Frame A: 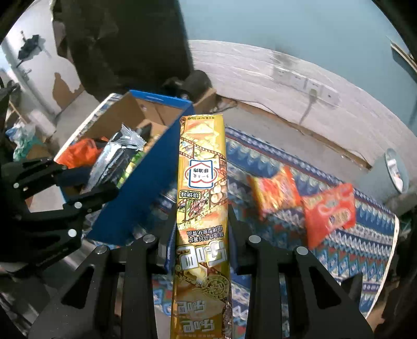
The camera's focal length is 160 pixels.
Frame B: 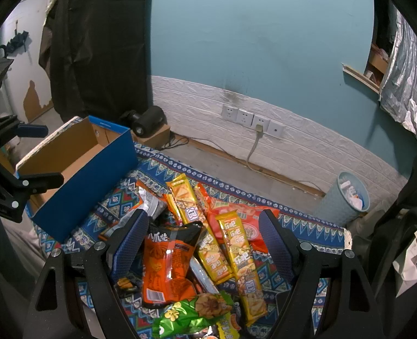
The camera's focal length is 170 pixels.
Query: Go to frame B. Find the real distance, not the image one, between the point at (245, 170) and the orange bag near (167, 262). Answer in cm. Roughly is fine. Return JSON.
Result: {"answer_cm": 82}
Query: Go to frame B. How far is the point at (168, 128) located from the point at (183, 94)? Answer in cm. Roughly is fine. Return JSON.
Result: {"answer_cm": 25}
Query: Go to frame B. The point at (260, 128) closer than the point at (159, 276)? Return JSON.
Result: {"answer": false}
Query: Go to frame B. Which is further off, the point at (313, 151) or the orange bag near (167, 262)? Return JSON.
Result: {"answer": "point at (313, 151)"}
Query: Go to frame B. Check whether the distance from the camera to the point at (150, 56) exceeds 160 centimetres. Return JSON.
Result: {"answer": false}
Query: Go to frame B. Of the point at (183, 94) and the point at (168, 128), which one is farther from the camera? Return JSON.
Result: {"answer": "point at (168, 128)"}
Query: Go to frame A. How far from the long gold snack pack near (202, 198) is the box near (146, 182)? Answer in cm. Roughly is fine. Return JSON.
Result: {"answer_cm": 19}
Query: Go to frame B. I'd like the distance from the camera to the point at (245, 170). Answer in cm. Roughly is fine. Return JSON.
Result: {"answer_cm": 98}
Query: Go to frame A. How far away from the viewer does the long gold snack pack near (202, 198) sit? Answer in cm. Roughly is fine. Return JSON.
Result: {"answer_cm": 10}
